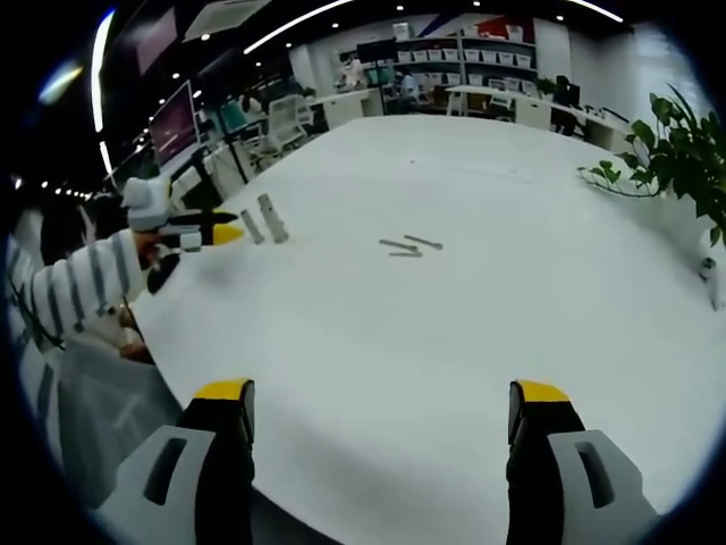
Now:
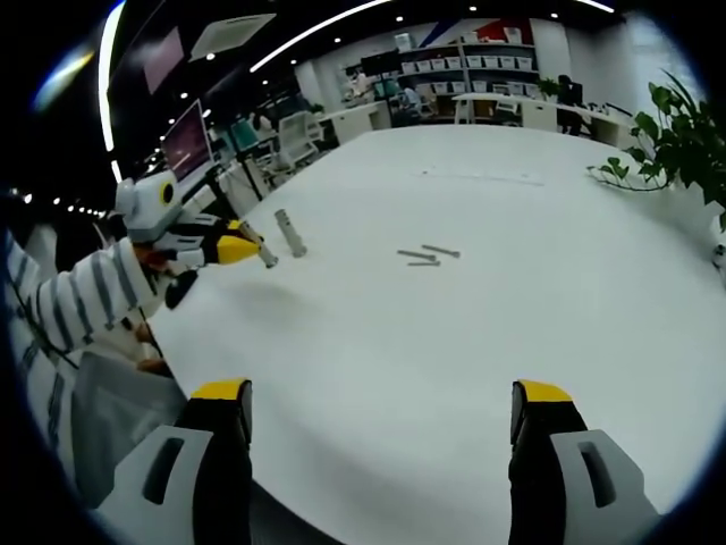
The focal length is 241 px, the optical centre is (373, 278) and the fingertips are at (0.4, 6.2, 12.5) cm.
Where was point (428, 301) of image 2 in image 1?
[410, 292]
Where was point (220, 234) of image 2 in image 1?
[214, 222]
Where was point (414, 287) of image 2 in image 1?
[399, 278]
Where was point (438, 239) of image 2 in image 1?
[422, 230]
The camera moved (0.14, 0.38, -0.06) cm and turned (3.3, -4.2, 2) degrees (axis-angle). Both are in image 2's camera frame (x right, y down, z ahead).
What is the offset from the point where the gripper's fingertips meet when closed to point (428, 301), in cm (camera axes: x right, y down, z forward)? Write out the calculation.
In image 1: (410, 292)
Lens distortion: small
With the camera's turn undone = (410, 292) rotated by (-3.3, 4.2, -2) degrees = (429, 305)
Shift in y = 305 - 301 = 4 px, too small to triangulate
Estimated depth: about 24.7 cm
Right of the camera = (x - centre x) * depth / focal length = (428 - 373) * 24.7 / 241 = 5.6 cm
Down from the camera = (y - centre y) * depth / focal length = (301 - 278) * 24.7 / 241 = 2.4 cm
From the fingertips = (right, down, depth) - fingertips = (5.6, 2.4, 24.7) - (0.4, 6.2, 12.5) = (5.2, -3.8, 12.2) cm
Between the fingers? no
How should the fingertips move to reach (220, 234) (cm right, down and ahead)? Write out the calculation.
In image 1: (214, 222)
Lens distortion: too large to triangulate
Estimated depth: about 24.0 cm
Right of the camera: about -18.1 cm
Down from the camera: about -5.2 cm
From the fingertips = (right, down, depth) - fingertips = (-18.1, -5.2, 24.0) - (0.4, 6.2, 12.5) = (-18.5, -11.4, 11.5) cm
Between the fingers? no
